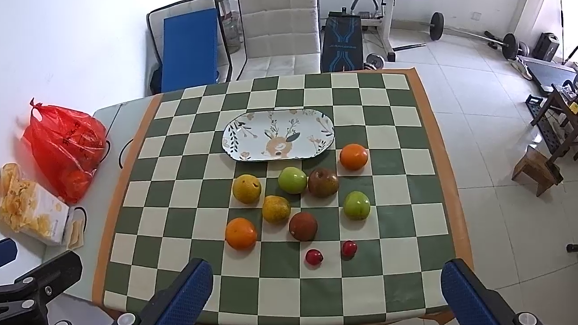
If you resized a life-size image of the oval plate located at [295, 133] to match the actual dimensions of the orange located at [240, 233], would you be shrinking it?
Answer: yes
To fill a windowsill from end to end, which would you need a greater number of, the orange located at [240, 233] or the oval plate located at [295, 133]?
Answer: the orange
